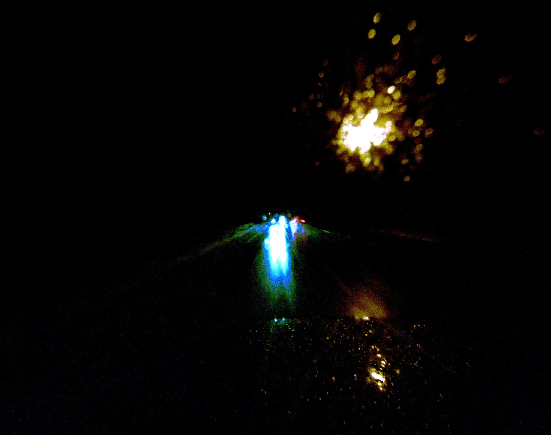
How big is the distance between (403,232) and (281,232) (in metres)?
10.8

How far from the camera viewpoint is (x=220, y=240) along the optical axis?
1282 centimetres

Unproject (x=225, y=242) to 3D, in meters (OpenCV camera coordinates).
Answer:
(-3.32, 1.45, 12.47)

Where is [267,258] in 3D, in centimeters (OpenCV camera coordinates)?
(-36, 161, 806)

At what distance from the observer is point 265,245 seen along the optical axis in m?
11.4

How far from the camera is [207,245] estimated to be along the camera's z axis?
10726mm

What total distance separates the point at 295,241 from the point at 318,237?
250 centimetres

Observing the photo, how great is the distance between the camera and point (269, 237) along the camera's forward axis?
16.4 meters

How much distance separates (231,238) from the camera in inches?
572

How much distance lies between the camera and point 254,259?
808 cm

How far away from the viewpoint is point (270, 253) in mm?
9124

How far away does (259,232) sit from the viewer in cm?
2040

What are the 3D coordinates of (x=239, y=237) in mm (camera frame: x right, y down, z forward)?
(-2996, 1491, 15705)

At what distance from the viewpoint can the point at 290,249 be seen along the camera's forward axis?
993 centimetres
